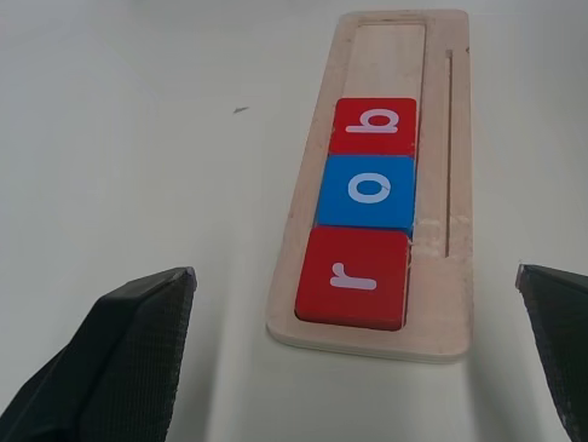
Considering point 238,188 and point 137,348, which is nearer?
point 137,348

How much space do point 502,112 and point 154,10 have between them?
0.631 ft

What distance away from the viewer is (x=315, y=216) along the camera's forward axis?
0.15 metres

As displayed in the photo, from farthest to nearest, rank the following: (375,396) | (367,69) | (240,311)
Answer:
(367,69) → (240,311) → (375,396)

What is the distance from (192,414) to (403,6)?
205 millimetres

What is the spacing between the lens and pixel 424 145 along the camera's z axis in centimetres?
16.9

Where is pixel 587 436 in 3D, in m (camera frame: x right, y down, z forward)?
(0.050, 0.037, 0.076)

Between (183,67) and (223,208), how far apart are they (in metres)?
0.09

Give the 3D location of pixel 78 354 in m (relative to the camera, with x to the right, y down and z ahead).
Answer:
(-0.031, 0.019, 0.069)

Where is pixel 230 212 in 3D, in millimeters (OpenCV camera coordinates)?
(-22, -3, 172)

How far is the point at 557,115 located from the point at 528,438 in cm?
12.1

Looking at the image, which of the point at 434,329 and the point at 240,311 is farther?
the point at 240,311

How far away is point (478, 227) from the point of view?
0.15 meters

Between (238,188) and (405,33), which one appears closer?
(238,188)

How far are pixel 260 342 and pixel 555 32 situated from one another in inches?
7.25

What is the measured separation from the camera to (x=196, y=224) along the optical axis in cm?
17.1

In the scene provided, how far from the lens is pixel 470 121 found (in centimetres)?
17.3

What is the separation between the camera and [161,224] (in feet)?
0.57

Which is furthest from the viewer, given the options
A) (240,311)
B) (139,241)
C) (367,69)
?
(367,69)

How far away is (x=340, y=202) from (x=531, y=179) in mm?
67

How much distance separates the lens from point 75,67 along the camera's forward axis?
0.802 feet

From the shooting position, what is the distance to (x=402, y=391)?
0.12 m

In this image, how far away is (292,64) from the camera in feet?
0.72
